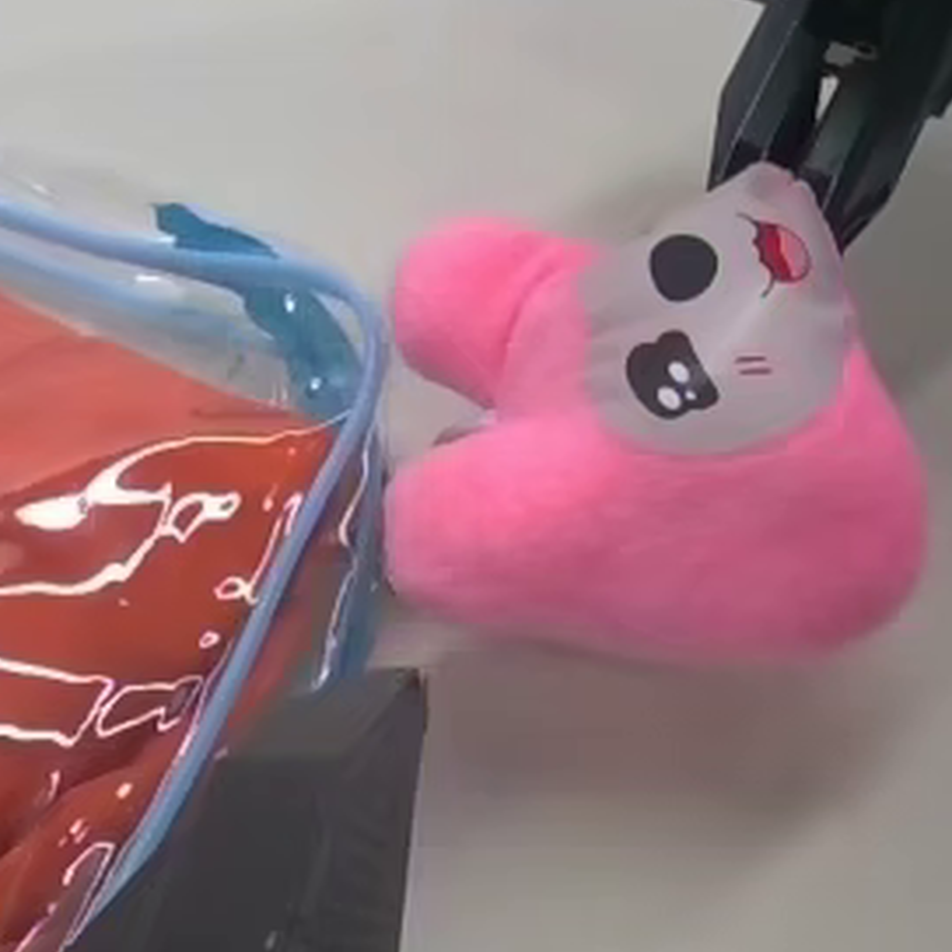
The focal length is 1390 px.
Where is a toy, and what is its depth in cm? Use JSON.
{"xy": [684, 481], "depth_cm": 22.2}
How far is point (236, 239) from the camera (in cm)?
29.0
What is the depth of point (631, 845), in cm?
24.1
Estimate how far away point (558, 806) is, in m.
0.244
